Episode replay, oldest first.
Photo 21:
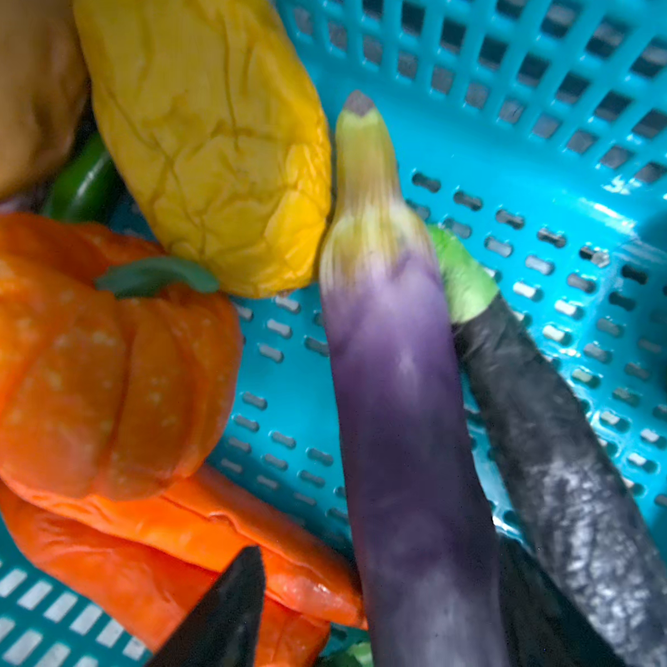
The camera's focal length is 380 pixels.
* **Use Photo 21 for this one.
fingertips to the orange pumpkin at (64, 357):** 7.9 centimeters.
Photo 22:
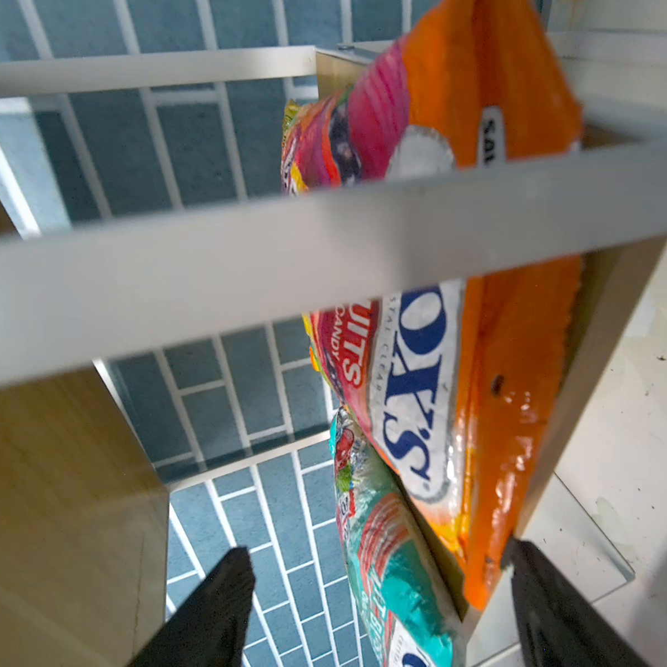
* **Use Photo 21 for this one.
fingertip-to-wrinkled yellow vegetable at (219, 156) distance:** 9.4 centimeters.
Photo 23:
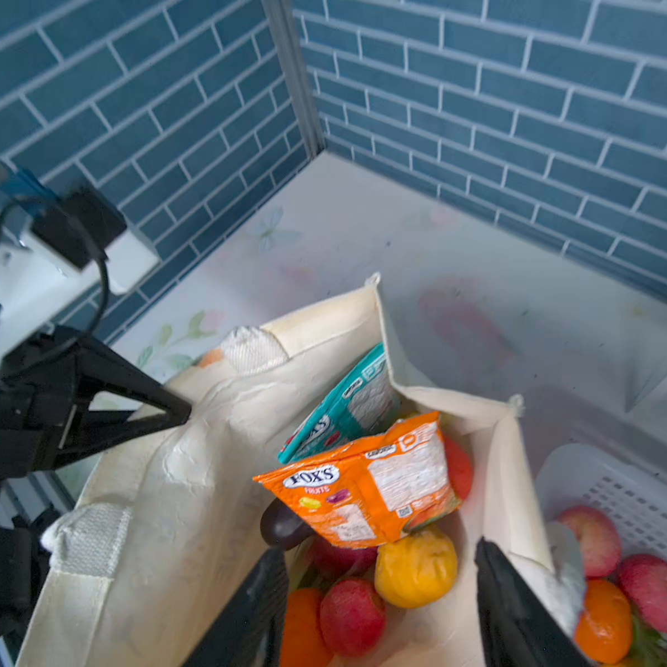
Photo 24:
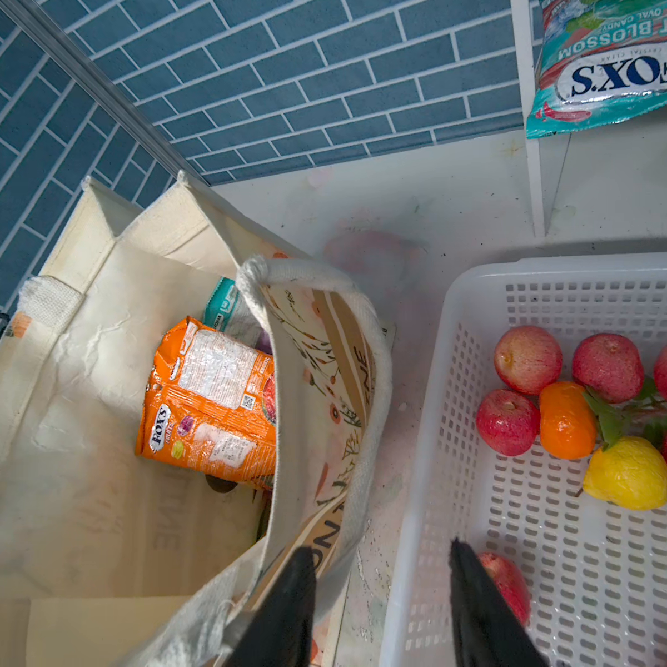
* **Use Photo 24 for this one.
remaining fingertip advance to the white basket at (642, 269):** 22.7 centimeters.
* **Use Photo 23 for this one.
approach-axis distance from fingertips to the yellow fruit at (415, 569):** 14.8 centimeters.
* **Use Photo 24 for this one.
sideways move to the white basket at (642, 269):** Right by 21.3 centimeters.
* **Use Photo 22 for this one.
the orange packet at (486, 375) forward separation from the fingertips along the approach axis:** 1.2 centimeters.
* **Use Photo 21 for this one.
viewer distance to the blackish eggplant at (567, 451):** 10.0 centimeters.
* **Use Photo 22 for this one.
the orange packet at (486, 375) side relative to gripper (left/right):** Right.
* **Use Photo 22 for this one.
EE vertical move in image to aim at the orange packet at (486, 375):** Up.
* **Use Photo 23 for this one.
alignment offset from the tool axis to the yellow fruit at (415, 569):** Right by 3.7 centimeters / down by 21.6 centimeters.
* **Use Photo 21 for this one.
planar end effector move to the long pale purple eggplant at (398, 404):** Right by 0.7 centimeters / up by 3.8 centimeters.
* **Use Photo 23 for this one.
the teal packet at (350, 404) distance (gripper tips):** 25.1 centimeters.
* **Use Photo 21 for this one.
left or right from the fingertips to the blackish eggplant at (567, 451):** Right.
